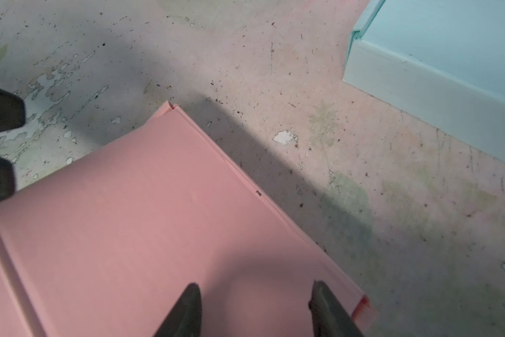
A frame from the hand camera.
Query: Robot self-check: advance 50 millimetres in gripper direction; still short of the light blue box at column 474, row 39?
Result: Yes
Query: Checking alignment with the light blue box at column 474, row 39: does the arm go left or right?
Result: Right
